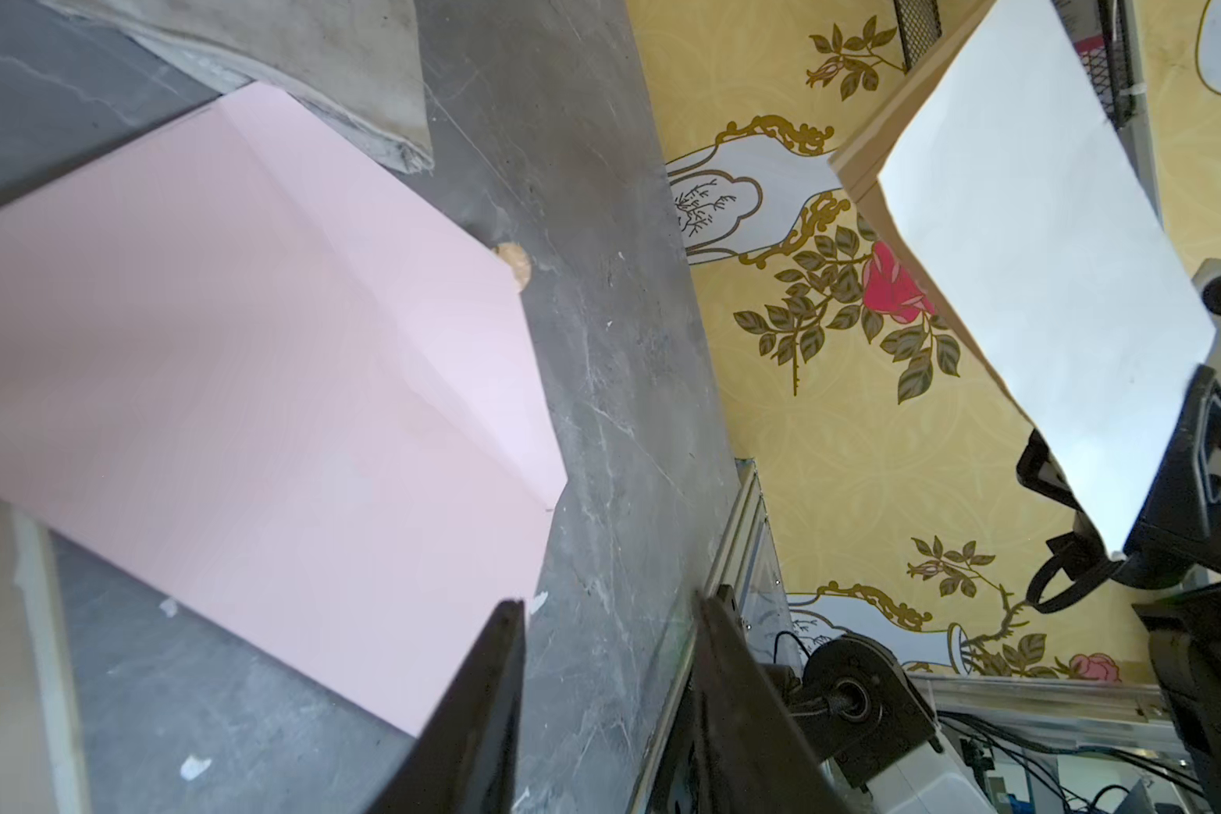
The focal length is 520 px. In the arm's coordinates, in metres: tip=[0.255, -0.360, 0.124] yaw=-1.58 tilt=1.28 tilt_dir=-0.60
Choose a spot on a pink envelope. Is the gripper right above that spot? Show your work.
Pink envelope: at (215, 354)
Going straight down, the gripper lands at: (235, 619)
Offset right in the picture ≈ -0.026 m
Offset up in the picture ≈ 0.065 m
Picture right, in the arm's axes = (cos(yaw), sin(yaw)) = (cos(-1.58), sin(-1.58)) = (-0.009, -1.000)
Picture up, in the arm's axes = (-sin(yaw), cos(yaw)) = (1.000, -0.009)
Move = offset right · picture right + offset up · picture up = -0.026 · (-0.009, -1.000) + 0.065 · (1.000, -0.009) = (0.065, 0.025) m
Goal = tip + move = (0.255, -0.360) + (0.065, 0.025) = (0.320, -0.335) m
Length of the move = √(0.065² + 0.025²) = 0.070 m
Lined up (within 0.02 m)? 0.070 ≥ 0.02, so no
